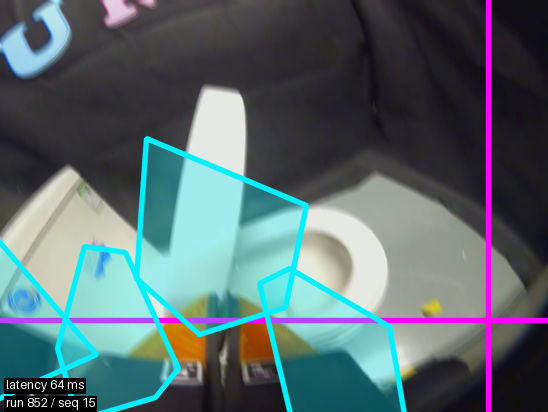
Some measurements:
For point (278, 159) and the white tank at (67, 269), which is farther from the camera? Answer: Point (278, 159).
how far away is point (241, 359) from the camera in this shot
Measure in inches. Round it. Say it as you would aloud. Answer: Three inches.
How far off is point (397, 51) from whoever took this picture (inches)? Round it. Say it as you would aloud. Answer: Twenty-five inches.
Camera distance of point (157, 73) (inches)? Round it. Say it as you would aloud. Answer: Twenty-two inches.
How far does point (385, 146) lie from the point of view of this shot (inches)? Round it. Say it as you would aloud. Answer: Forty inches.
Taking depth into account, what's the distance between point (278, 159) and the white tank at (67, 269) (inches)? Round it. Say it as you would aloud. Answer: Thirty-one inches.
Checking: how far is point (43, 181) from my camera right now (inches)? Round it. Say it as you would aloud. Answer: Twenty-four inches.
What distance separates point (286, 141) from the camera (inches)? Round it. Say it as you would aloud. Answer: Thirty-four inches.
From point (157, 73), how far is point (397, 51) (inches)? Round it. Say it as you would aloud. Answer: Thirty-three inches.
